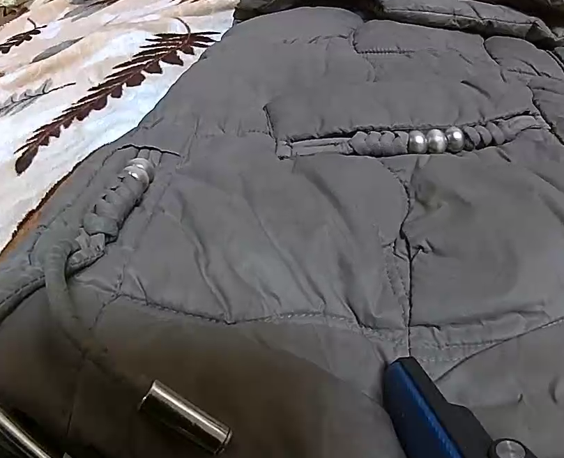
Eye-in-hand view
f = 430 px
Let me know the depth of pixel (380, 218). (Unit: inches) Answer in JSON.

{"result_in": 6.1}

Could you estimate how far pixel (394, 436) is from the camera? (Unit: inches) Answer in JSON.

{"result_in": 3.6}

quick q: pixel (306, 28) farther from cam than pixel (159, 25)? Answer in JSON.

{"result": false}

